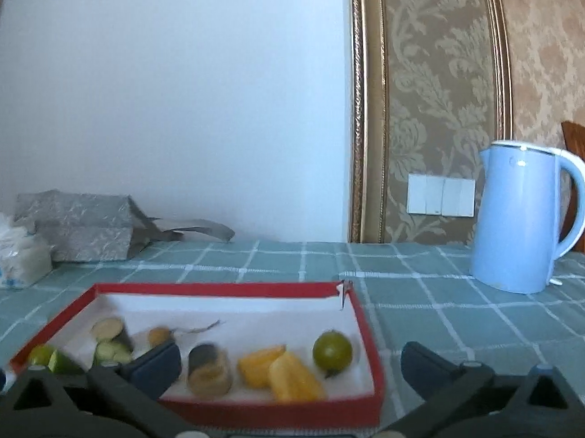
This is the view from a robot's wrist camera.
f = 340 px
Sweeping the pale blue kettle closer to the green round fruit at (331, 349): fingers go on which side of the pale blue kettle, right or left, in the camera view?
A) right
B) left

A

Looking from the bottom of the picture upward, is the pale blue kettle seen later than the green round fruit at (331, 349)?
A) yes
B) no

A

If the green round fruit at (331, 349) is towed to the left on screen, is it being pulled toward the pale blue kettle?
A) yes
B) no

B

To focus on the green round fruit at (331, 349) instead of the pale blue kettle, should a photographer set the lens nearer or farther?
A) farther
B) nearer

B

Leaving out the nearer of the green round fruit at (331, 349) and the pale blue kettle to the camera, is the pale blue kettle the one left?
A) no
B) yes

B

